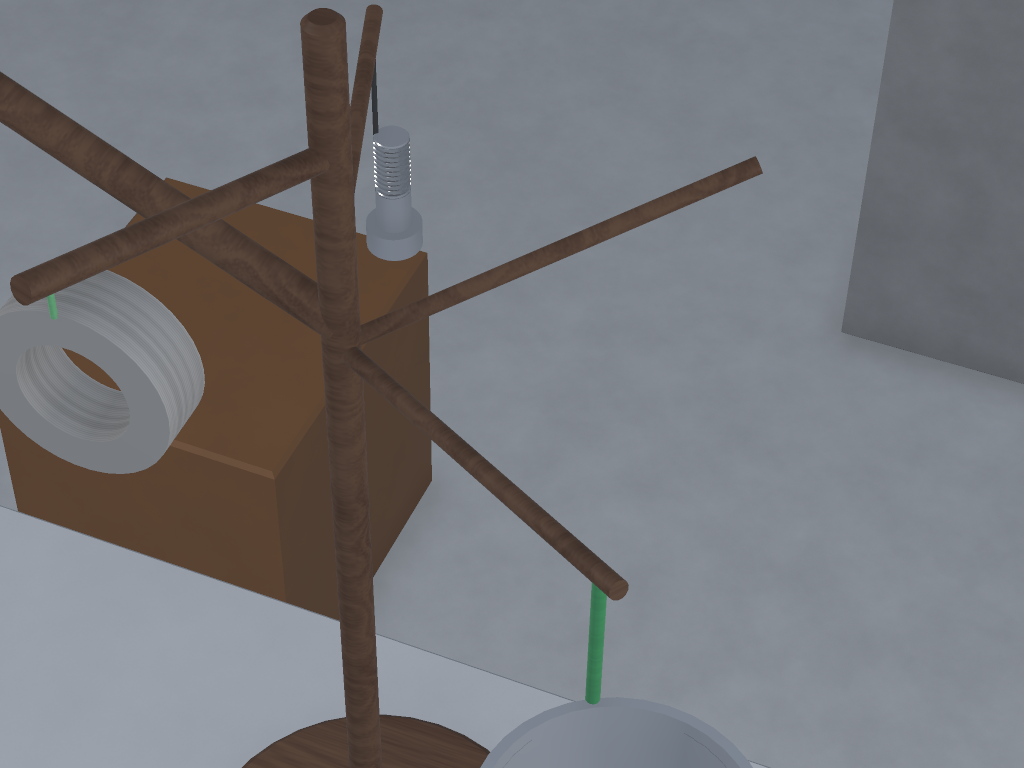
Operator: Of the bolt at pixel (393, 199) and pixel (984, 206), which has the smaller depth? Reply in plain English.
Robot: The bolt at pixel (393, 199), by the look of it.
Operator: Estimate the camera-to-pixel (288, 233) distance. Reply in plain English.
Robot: Around 1.97 m.
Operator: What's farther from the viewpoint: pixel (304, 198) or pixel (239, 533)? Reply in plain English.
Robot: Pixel (304, 198) is the more distant one.
